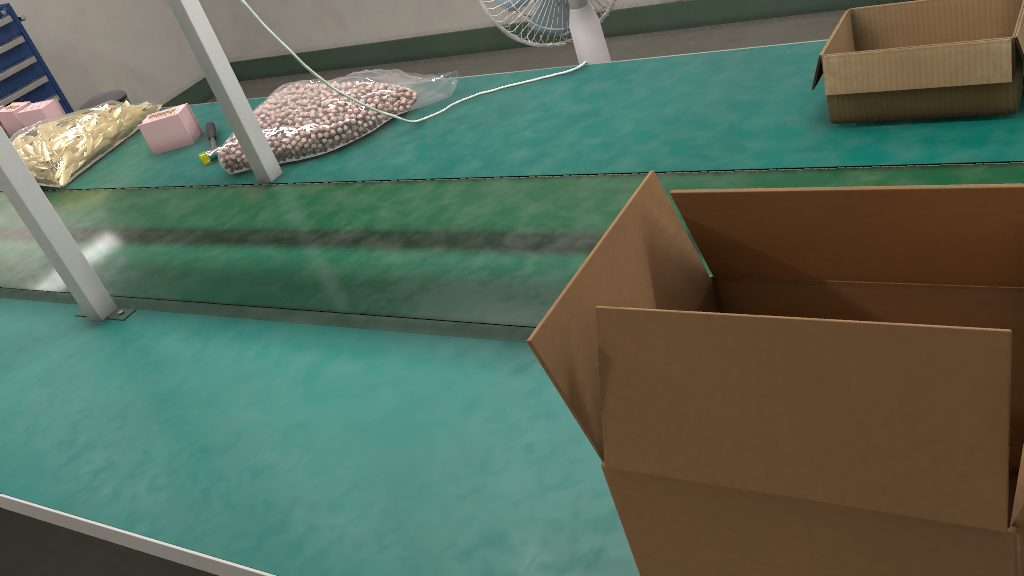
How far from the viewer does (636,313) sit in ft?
2.14

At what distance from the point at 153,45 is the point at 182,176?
349.1cm

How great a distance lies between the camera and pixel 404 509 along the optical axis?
1.02 m

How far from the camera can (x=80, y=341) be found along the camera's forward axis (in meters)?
1.62

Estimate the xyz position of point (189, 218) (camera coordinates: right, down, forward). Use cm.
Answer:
(-65.5, -14.1, 194.1)

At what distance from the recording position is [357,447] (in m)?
1.14

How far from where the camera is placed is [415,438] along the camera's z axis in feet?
3.67

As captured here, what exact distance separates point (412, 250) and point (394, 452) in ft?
1.58

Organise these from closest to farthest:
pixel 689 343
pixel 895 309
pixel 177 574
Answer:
pixel 689 343 → pixel 895 309 → pixel 177 574

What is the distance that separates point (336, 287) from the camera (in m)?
1.50

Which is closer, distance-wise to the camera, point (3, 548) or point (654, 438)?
point (654, 438)

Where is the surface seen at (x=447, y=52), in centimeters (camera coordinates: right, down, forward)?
(-32.5, -118.8, 482.2)

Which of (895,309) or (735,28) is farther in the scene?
(735,28)

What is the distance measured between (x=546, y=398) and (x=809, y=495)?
517 millimetres

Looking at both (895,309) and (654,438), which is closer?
(654,438)

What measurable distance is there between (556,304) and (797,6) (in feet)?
11.58

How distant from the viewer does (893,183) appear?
4.111 ft

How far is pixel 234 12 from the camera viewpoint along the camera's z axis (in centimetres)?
539.0

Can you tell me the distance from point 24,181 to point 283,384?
600 millimetres

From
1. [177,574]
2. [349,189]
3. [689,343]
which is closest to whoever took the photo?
[689,343]

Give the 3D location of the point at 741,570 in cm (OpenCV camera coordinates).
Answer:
(16.5, 20.4, 68.9)

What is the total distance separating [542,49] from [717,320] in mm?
4020

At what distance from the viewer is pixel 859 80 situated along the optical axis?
1359 mm
